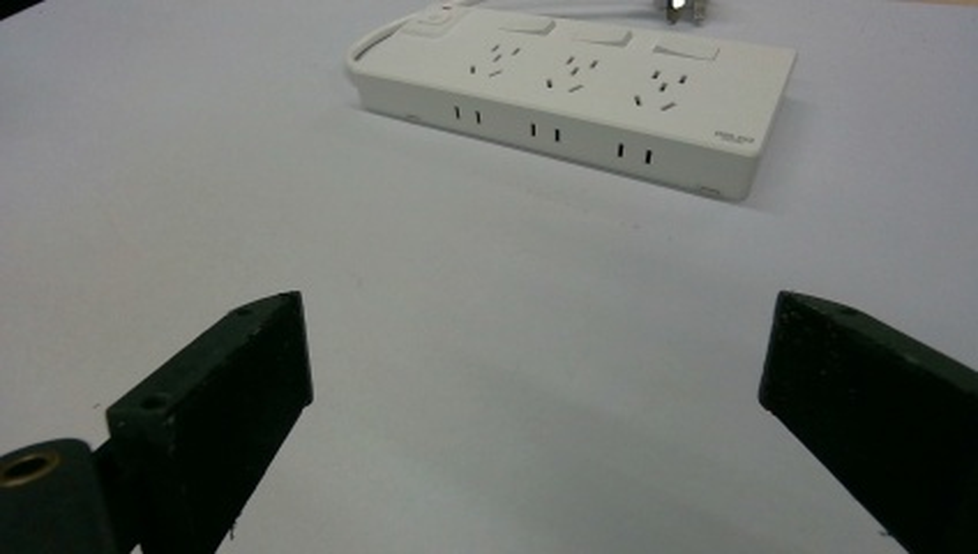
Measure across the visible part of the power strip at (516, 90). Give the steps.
Actual span ≈ 21.5 cm
Edge pixels: (348, 67), (768, 126)
Span in the image = √((768 - 348)² + (126 - 67)²) = 424 px
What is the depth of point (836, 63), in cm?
26.9
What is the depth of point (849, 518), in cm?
13.6
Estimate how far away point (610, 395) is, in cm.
16.6
